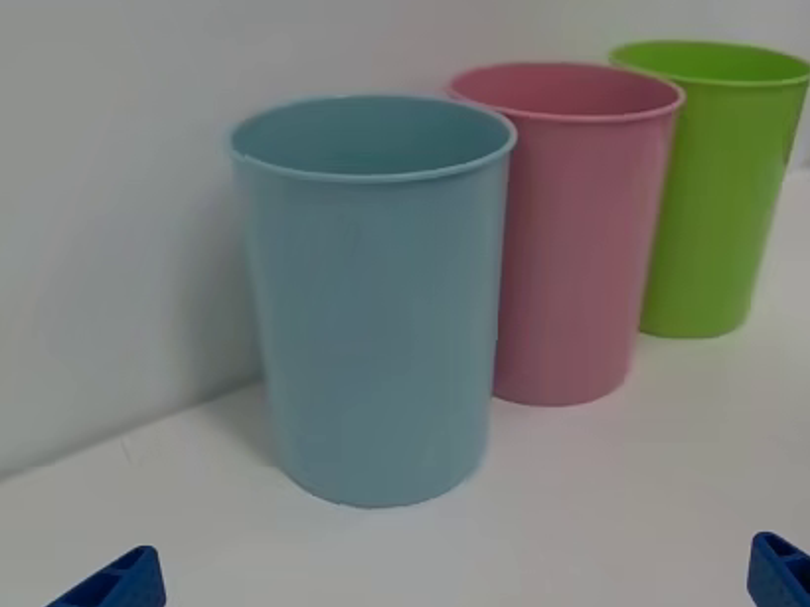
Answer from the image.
Prompt: the light blue bin how wide
Measure in millimetres. Digits only.
Response: 142

Prompt: What is the real-world size of the light blue bin at its longest, in millimetres? Digits only.
Response: 267

